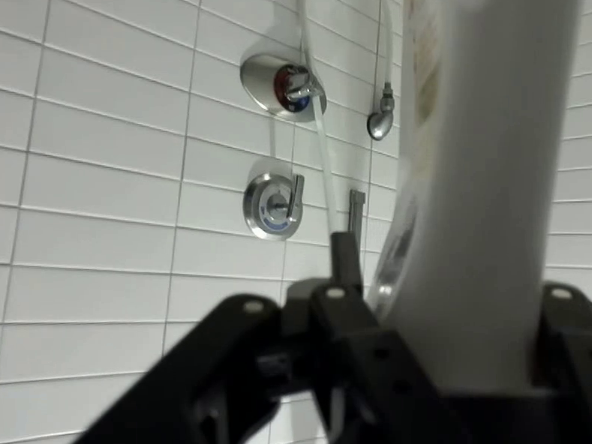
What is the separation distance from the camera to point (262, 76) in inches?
39.18

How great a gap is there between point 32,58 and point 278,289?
1.759 ft

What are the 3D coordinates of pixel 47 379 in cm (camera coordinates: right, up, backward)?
(-32.3, -20.6, -73.5)

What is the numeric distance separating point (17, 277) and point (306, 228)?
51.3 centimetres

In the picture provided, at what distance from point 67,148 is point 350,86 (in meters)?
0.628

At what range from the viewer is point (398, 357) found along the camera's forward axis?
9.6 cm

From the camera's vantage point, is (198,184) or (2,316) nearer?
(2,316)

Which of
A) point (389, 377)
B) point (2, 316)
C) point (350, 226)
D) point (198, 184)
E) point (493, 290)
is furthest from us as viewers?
point (350, 226)

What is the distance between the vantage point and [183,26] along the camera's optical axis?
2.975 ft

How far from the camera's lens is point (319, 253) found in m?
1.083

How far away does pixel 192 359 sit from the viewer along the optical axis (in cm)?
10.3

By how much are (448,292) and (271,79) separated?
93.3 centimetres

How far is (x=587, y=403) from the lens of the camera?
3.25 inches

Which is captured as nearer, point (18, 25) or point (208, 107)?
point (18, 25)

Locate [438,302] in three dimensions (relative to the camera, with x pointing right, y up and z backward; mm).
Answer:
(30, -17, -115)

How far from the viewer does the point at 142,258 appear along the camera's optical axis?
83.4 centimetres

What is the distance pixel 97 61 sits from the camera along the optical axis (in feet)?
2.650

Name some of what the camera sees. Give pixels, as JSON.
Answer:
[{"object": "bottle", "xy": [482, 168]}]
